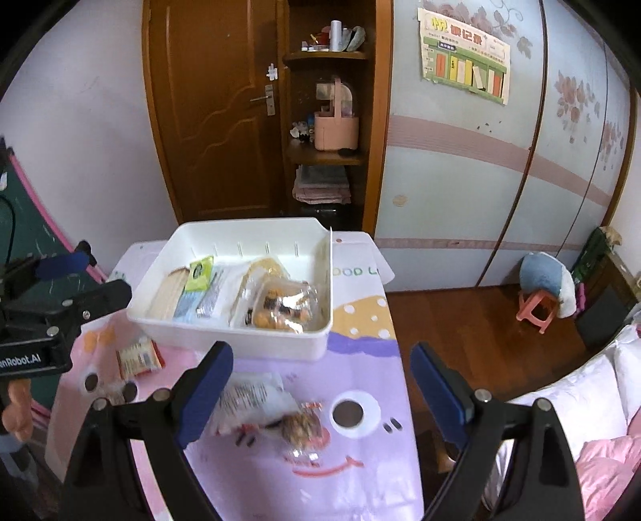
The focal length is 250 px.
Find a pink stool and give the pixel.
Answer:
(536, 309)

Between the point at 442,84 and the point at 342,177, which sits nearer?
the point at 442,84

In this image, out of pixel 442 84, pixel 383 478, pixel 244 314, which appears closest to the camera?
pixel 383 478

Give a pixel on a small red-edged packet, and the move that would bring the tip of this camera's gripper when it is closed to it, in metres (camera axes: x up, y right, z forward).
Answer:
(138, 357), offset (-0.094, -0.294, 0.167)

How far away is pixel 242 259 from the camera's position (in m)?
0.492

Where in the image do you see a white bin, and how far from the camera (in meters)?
(248, 341), 0.287 meters

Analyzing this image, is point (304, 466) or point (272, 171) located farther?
point (272, 171)

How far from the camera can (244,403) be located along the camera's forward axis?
23.6cm

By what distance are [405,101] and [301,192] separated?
0.657 m

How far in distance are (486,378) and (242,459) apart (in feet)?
3.805

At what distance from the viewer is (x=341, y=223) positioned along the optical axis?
1.233 metres

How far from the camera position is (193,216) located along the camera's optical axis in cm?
159.0

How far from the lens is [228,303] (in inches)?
13.90

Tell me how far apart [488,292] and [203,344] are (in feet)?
5.208

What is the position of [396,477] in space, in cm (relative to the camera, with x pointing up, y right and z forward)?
(-24.0, 9.0, 21.0)

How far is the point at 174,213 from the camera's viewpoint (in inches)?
59.64

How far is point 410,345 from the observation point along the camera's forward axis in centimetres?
108.0

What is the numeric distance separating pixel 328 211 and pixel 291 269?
0.776m

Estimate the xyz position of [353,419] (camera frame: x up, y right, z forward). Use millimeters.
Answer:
(-181, 40, 270)

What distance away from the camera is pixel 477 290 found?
1.314 m
